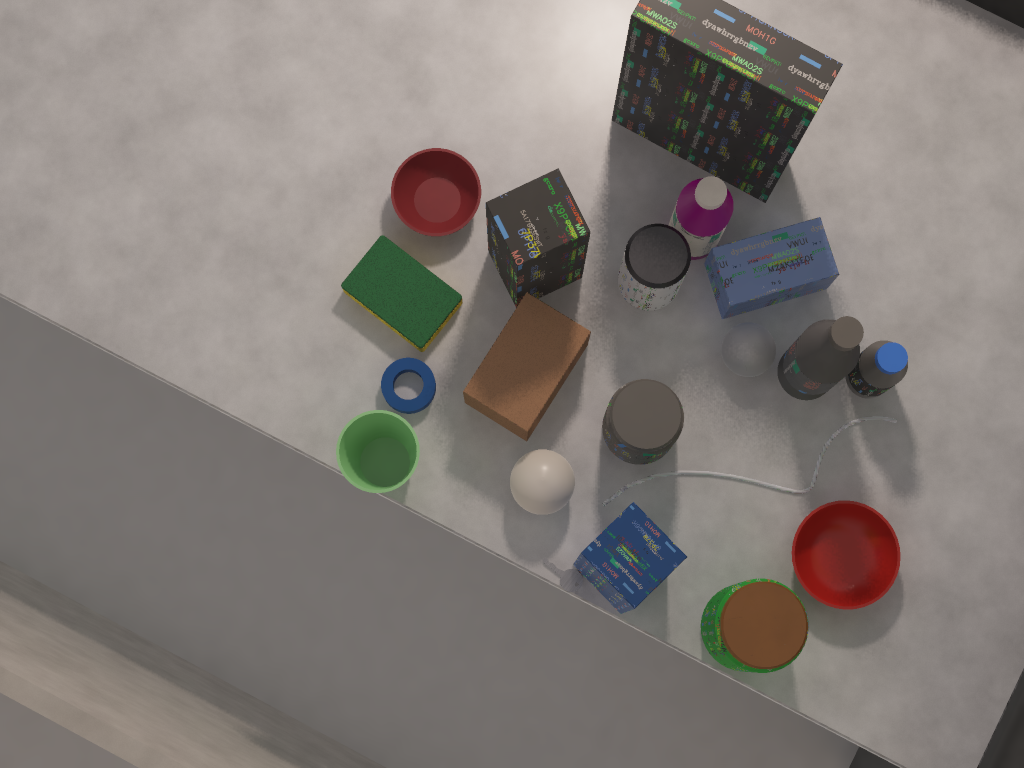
The camera sees the cup located at <377, 451> at a depth of 1.82 m.
From the can located at <653, 266> to the cup located at <377, 451> it is 0.35 m.
The can located at <653, 266> lies at roughly 1.73 m from the camera.
The point at <90, 456> is at a depth of 2.48 m.
The box located at <526, 366> has a depth from the camera of 1.75 m.
Looking through the camera, the point at <749, 304> is about 1.80 m away.
In camera coordinates, the point at <581, 612> has a depth of 2.44 m.
